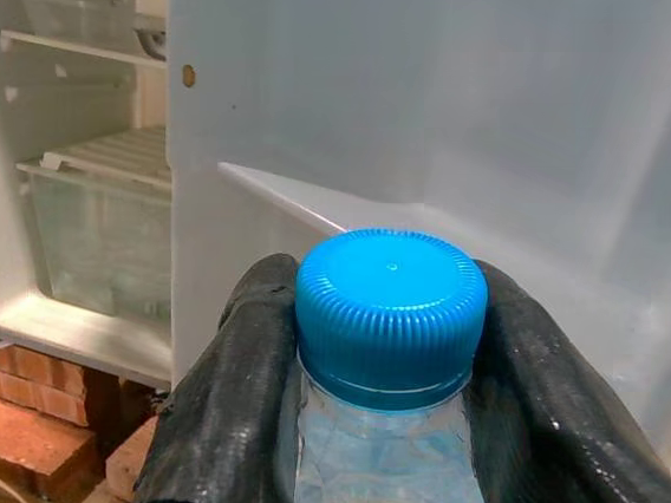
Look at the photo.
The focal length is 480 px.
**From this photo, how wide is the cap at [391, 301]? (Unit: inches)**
1.1in

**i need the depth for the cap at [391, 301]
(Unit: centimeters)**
6.7cm

